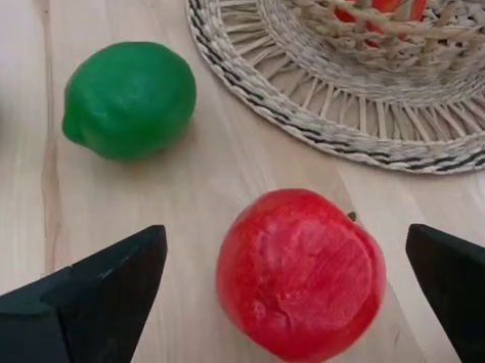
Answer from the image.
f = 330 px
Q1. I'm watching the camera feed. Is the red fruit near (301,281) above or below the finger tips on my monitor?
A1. Below

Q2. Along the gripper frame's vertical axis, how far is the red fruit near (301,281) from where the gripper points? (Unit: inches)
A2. 1 inch down

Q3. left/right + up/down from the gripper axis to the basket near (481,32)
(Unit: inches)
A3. 5 inches to the right, then 3 inches up

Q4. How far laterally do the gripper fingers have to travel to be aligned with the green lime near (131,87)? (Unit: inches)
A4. 3 inches to the left

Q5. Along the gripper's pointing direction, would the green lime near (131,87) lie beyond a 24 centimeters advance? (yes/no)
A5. No

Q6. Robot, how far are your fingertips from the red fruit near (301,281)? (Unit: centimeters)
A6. Approx. 3 centimeters

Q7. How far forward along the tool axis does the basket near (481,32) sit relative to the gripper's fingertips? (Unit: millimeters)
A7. Approx. 111 millimeters

